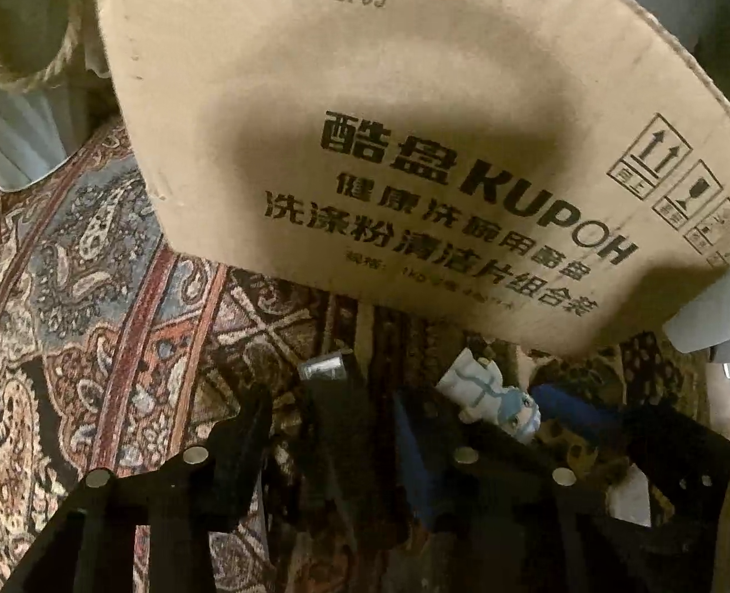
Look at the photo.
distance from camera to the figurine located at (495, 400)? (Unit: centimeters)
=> About 12.9 centimeters.
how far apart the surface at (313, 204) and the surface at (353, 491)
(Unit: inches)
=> Close to 3.6 inches.
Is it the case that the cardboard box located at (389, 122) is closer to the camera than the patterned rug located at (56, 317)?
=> Yes
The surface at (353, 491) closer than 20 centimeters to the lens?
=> Yes
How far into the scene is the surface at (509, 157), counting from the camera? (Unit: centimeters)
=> Looks like 7.3 centimeters.
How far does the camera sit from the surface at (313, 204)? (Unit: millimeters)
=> The surface at (313, 204) sits about 102 millimeters away.
